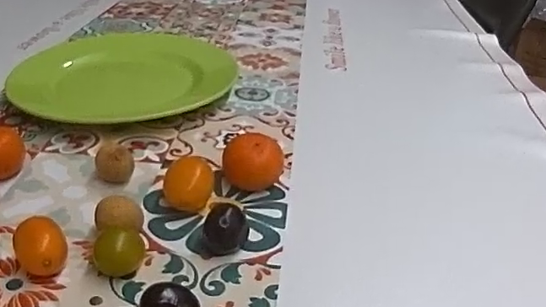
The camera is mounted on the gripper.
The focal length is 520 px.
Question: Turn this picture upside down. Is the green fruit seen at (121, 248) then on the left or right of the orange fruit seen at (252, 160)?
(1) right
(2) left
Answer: (1) right

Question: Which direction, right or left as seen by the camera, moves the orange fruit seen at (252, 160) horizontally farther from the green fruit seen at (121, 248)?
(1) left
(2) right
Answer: (2) right

